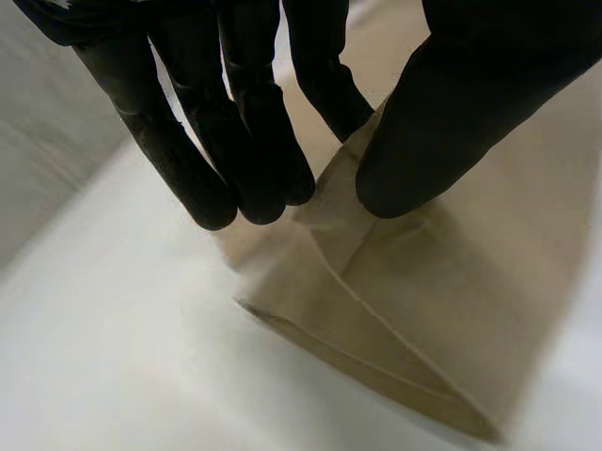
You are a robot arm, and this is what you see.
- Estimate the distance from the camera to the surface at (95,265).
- Looks like 42.9 cm.
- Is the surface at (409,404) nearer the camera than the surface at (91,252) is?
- Yep
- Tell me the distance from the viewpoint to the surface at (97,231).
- That's 49.1 cm.
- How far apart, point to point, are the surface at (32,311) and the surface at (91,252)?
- Best guess: 9.3 cm.
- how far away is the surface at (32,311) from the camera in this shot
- It's 43.4 cm away.
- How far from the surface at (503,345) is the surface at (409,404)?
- They're about 5.2 cm apart.
